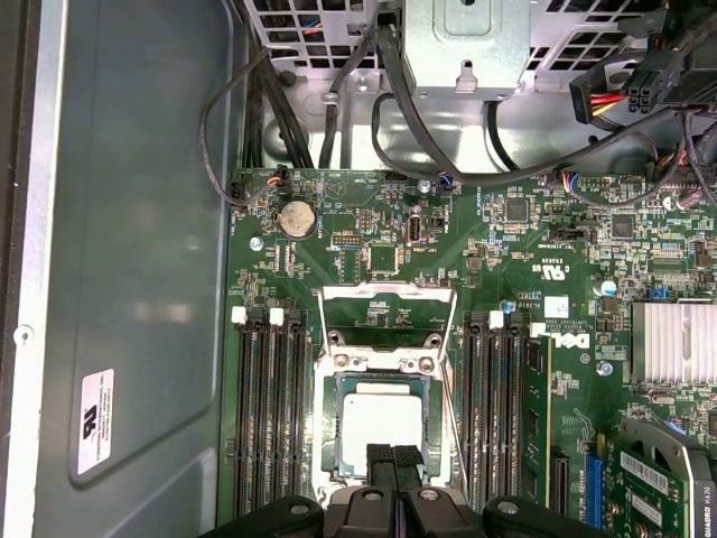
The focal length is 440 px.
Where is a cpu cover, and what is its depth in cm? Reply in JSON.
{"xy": [388, 288], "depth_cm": 24.6}
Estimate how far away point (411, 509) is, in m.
0.096
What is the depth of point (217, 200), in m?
0.245
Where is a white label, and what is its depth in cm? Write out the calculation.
Location: (98, 419)
Endpoints: (93, 467), (98, 372)
Size in pixels = √((98 − 93)² + (467 − 372)²) = 95 px
Physical size ≈ 3.1 cm
Distance from the camera = focal length × physical size ÷ size in pixels = 440 × 3.1 ÷ 95 = 14.4 cm
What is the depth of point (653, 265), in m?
0.242
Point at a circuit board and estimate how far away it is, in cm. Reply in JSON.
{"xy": [370, 252], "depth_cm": 25.1}
